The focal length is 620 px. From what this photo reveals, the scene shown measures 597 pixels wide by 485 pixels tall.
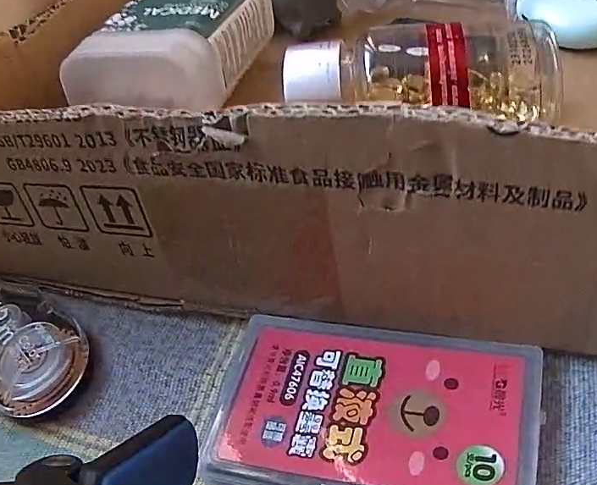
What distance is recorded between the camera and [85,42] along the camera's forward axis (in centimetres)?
24.2

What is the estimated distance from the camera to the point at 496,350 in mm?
169

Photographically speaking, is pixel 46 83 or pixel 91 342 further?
pixel 46 83

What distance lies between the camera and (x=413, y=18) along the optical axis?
32.9 centimetres

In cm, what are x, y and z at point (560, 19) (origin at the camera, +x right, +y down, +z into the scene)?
(12.4, -11.1, 27.5)

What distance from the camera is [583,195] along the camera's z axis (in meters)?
0.130

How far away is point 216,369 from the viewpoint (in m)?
0.193

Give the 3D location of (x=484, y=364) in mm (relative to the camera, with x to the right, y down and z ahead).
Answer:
(51, 34, 167)

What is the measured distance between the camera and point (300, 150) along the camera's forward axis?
0.478 feet

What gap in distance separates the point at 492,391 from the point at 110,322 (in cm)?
13.0

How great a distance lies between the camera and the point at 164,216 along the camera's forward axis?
17.7 cm

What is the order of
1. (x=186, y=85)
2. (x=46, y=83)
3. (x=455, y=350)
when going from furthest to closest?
(x=46, y=83) → (x=186, y=85) → (x=455, y=350)

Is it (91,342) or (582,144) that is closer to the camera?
(582,144)

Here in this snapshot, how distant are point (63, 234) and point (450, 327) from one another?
0.414 ft

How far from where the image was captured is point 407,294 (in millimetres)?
170

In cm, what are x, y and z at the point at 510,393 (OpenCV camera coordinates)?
(5.6, 4.0, 15.9)

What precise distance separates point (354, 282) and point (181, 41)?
11.8cm

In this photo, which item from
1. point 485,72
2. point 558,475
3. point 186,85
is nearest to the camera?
point 558,475

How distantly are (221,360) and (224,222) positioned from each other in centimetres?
4.9

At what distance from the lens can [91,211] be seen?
0.186 m

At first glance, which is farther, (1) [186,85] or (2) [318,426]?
(1) [186,85]

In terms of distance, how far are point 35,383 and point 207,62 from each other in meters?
0.130
